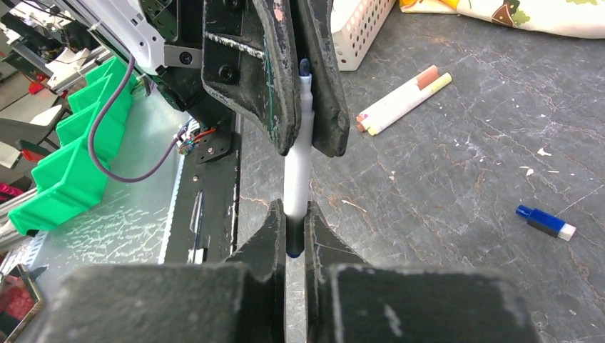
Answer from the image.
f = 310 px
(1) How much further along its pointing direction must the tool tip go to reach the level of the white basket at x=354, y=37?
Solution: 0.356 m from the fingertips.
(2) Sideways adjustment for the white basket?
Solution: It's 0.079 m right.
